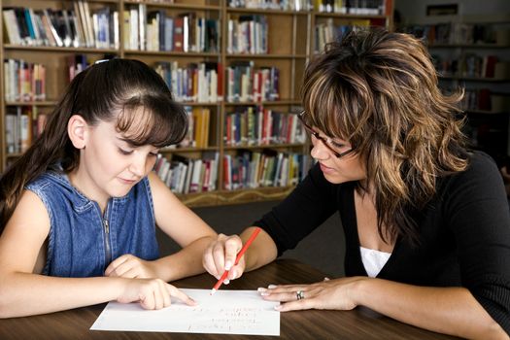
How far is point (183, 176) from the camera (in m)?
4.99
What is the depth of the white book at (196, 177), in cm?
505.9
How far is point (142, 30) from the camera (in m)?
4.66
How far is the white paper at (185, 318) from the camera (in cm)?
117.9
